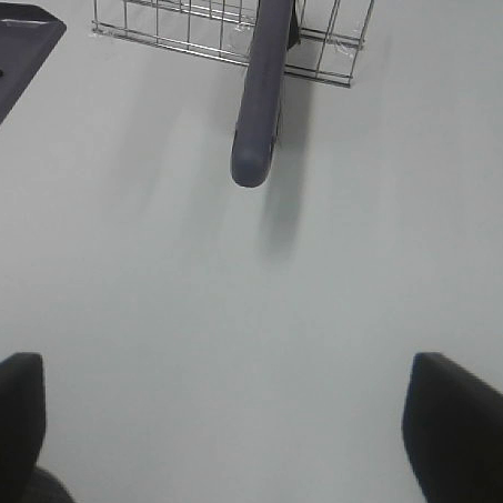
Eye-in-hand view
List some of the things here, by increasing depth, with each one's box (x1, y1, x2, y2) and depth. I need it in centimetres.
1. dark gray brush handle: [231, 0, 293, 187]; 36.0 cm
2. metal wire rack: [92, 0, 374, 87]; 66.2 cm

